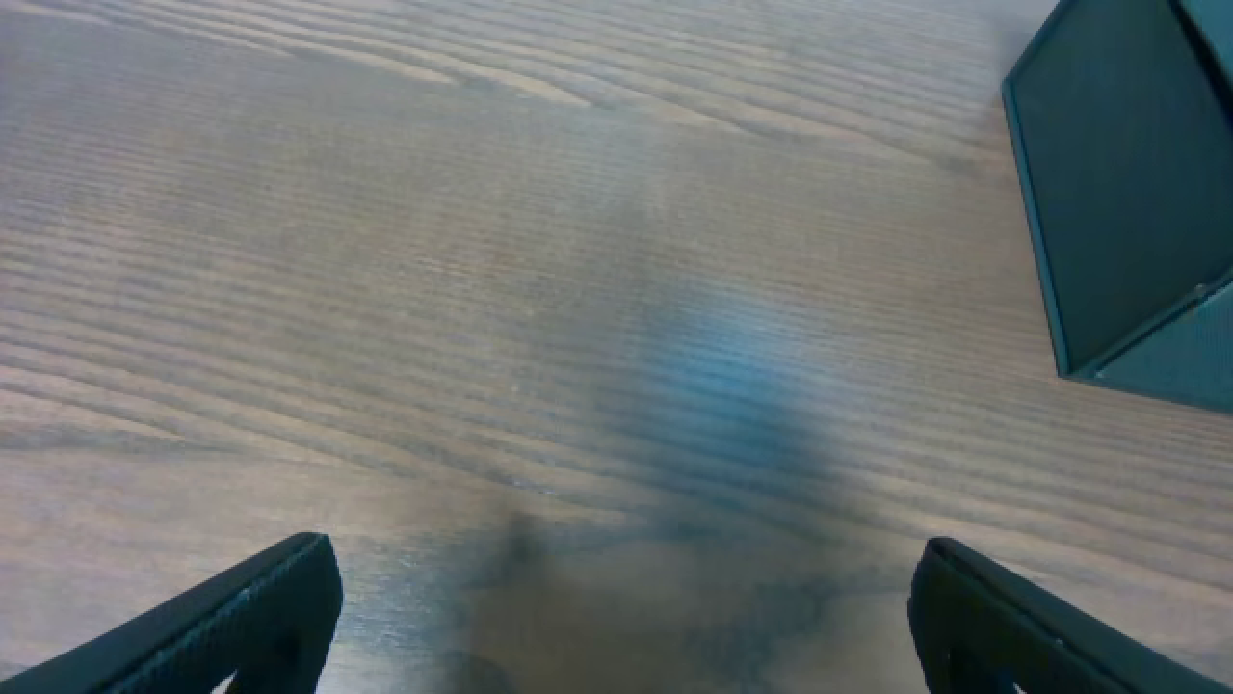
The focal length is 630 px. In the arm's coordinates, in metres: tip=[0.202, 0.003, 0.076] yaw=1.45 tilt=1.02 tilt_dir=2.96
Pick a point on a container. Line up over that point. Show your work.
Container: pixel (1128, 176)
Spot straight below the gripper: (581, 642)
Gap right in the picture ≈ 0.183 m
Gap up in the picture ≈ 0.146 m
Picture right, in the arm's axes = (cos(yaw), sin(yaw)) = (cos(1.45), sin(1.45)) = (0.121, 0.993)
Picture up, in the arm's axes = (-sin(yaw), cos(yaw)) = (-0.993, 0.121)
Move = gap right · picture right + gap up · picture up = 0.183 · (0.121, 0.993) + 0.146 · (-0.993, 0.121) = (-0.123, 0.199) m
New position = tip + move = (0.202, 0.003) + (-0.123, 0.199) = (0.079, 0.202) m
Length of the move = √((-0.123)² + 0.199²) = 0.234 m
Lined up before moving (within 0.02 m)? 0.234 ≥ 0.02, so no
